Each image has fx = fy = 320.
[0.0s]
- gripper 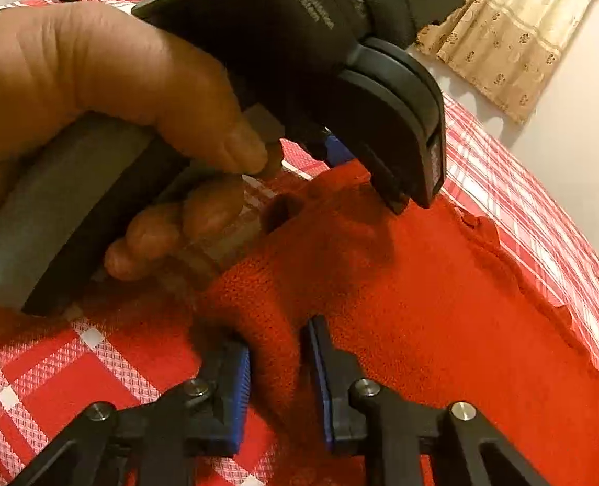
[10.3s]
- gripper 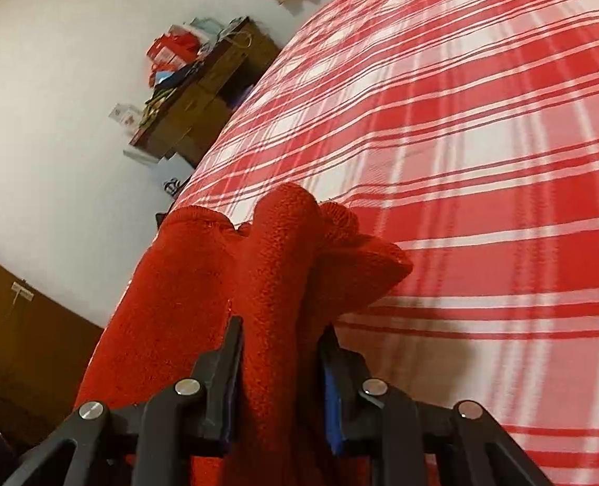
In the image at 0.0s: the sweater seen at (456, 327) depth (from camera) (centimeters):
15.4
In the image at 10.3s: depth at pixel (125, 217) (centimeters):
212.5
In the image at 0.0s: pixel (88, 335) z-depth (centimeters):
9.4
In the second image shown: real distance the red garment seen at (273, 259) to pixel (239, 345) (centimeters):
2.9
